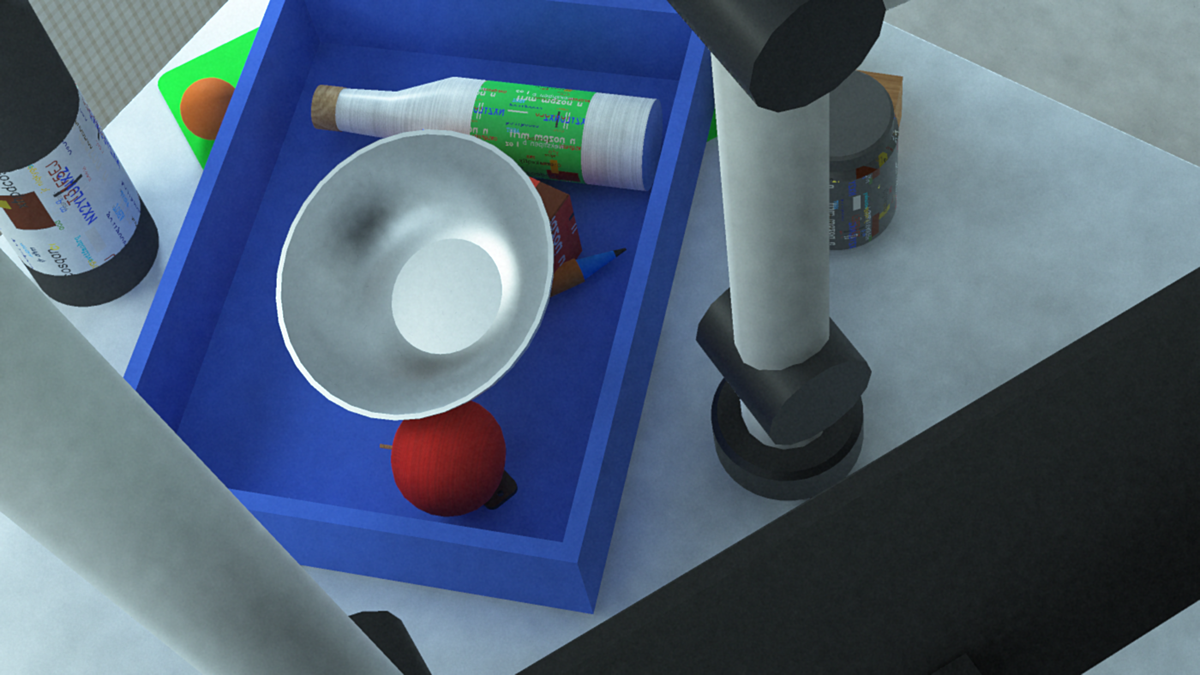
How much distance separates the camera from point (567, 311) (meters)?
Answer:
1.23 m.
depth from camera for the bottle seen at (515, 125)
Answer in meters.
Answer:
1.24 m.
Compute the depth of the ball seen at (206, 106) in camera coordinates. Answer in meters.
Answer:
1.31 m.
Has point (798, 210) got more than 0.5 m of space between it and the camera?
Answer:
Yes.
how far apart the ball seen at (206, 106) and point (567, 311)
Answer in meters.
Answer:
0.29 m.
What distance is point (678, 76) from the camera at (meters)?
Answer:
1.31 m.
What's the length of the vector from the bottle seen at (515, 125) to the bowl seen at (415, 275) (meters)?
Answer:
0.13 m.
